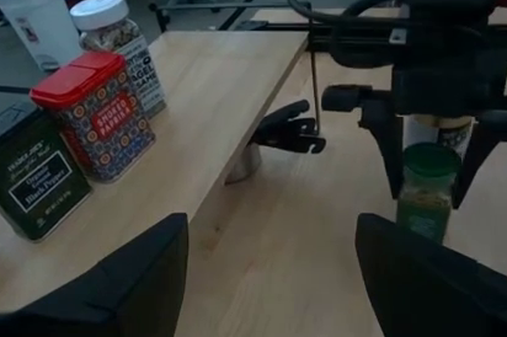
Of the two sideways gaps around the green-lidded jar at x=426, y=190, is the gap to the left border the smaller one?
no

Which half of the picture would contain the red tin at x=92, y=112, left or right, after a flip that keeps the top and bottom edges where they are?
right

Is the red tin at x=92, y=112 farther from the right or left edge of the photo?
right

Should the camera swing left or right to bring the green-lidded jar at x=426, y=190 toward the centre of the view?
right

